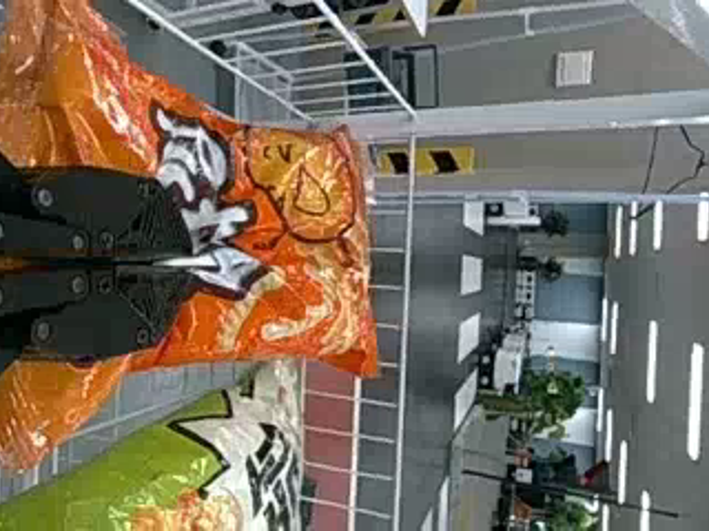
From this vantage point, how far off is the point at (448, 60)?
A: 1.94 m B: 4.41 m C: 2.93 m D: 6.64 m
A

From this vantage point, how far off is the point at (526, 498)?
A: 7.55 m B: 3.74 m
A

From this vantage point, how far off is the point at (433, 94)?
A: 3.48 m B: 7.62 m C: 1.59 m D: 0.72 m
C

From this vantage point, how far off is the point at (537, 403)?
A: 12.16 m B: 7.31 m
B

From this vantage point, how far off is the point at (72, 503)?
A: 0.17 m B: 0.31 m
A

